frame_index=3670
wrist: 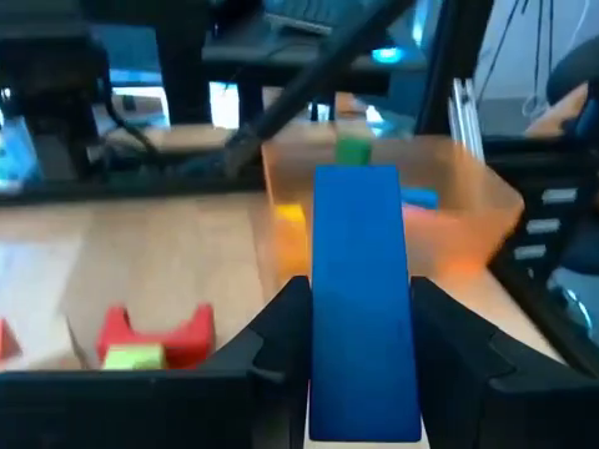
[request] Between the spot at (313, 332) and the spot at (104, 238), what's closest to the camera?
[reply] The spot at (313, 332)
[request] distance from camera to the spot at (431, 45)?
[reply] About 37.0 cm
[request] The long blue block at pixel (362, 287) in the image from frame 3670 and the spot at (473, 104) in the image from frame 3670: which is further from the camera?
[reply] The spot at (473, 104) in the image from frame 3670
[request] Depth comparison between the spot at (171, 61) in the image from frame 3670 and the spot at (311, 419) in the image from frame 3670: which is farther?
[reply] The spot at (171, 61) in the image from frame 3670
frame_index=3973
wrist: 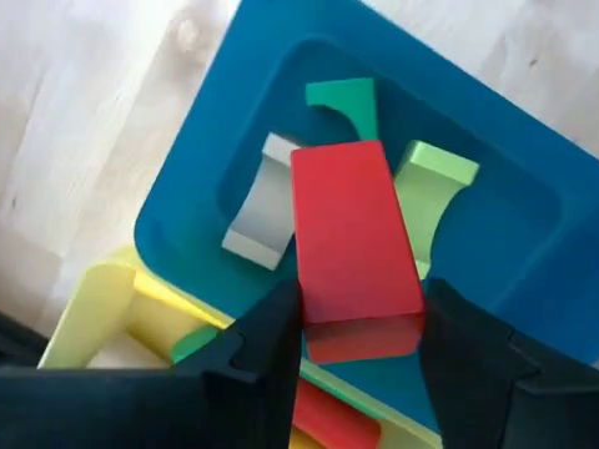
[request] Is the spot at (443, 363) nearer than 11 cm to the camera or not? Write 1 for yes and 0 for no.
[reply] 1
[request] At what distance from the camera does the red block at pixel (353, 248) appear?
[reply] About 10.5 cm
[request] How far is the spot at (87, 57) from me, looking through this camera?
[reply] About 21.1 cm
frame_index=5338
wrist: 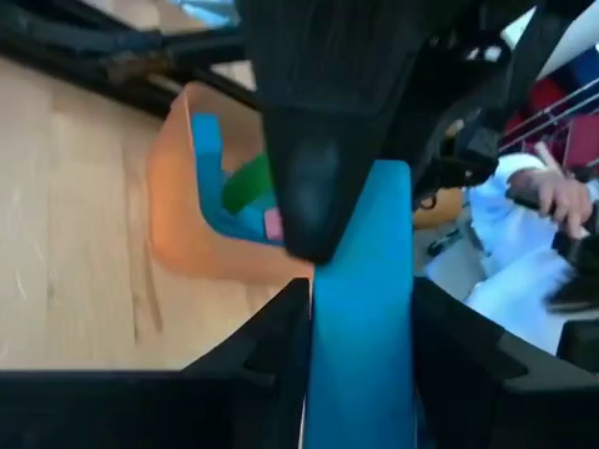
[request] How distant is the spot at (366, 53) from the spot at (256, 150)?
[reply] About 30.0 cm
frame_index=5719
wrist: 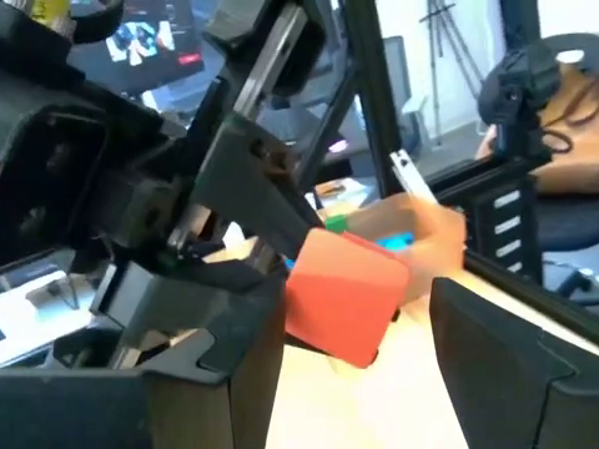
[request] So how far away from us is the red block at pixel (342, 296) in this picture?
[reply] About 10.7 cm
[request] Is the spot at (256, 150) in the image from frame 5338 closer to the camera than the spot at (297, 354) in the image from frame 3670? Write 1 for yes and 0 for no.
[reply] 0
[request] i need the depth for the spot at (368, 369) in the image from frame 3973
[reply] About 18.7 cm
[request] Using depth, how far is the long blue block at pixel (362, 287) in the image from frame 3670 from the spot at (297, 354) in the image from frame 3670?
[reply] About 3.6 cm
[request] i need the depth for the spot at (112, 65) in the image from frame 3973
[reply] About 21.0 cm
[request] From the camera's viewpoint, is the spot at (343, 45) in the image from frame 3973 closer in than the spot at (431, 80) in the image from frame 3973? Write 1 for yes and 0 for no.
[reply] 0
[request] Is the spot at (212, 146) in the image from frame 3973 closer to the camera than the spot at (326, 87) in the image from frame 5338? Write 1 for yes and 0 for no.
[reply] 0
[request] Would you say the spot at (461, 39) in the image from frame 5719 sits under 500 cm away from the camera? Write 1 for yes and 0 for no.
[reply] 1
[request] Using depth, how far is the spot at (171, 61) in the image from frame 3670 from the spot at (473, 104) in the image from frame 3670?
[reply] About 47.6 cm
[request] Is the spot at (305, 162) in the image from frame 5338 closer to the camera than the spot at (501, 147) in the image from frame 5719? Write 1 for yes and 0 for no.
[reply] 1
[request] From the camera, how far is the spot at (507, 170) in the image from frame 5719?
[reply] About 60.6 cm
